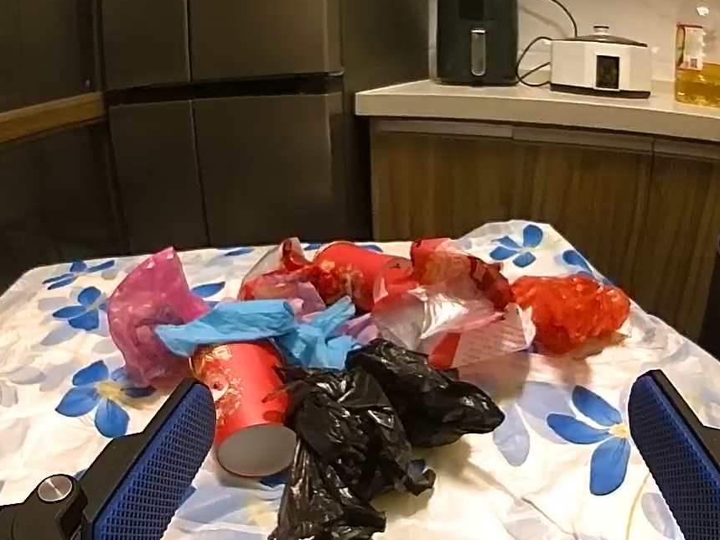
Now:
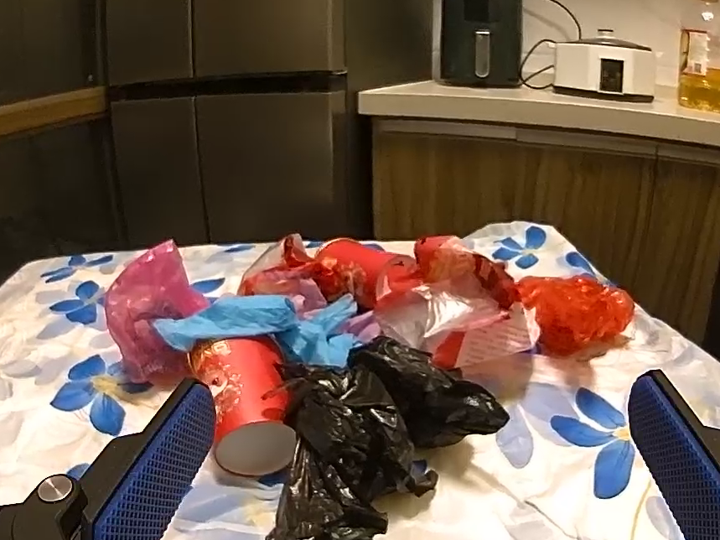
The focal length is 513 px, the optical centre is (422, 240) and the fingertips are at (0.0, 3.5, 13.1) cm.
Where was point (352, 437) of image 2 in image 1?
[351, 437]
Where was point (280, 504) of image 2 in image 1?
[281, 504]
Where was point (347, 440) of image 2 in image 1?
[345, 441]
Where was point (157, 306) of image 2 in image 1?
[159, 312]
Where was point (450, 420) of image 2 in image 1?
[447, 420]
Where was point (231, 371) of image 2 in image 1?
[232, 374]
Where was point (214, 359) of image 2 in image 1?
[215, 363]
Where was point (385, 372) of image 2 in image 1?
[382, 374]
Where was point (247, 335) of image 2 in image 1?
[248, 340]
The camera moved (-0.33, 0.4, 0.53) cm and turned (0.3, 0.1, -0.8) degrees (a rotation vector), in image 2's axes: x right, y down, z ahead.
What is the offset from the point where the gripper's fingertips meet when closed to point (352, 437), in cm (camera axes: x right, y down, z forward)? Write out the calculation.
Same point in image 1: (351, 437)
Lens distortion: small
Without the rotation = (351, 437) rotated by (-0.3, -0.1, 0.8) degrees = (347, 439)
Parallax in x = 347 - 352 = -5 px, too small to triangulate
Depth: about 24.4 cm
Right of the camera: about -3.5 cm
Down from the camera: about 10.0 cm
Offset = (right, down, depth) - fingertips = (-3.5, 10.0, 24.4) - (0.0, 3.5, 13.1) = (-3.5, 6.5, 11.3) cm
Would the fingertips close on that exact spot? no
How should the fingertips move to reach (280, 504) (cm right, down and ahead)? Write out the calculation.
Same point in image 1: (281, 504)
Lens distortion: too large to triangulate
Depth: about 23.9 cm
Right of the camera: about -7.6 cm
Down from the camera: about 14.1 cm
Offset = (right, down, depth) - fingertips = (-7.6, 14.1, 23.9) - (0.0, 3.5, 13.1) = (-7.6, 10.6, 10.8) cm
Would the fingertips close on that exact spot? no
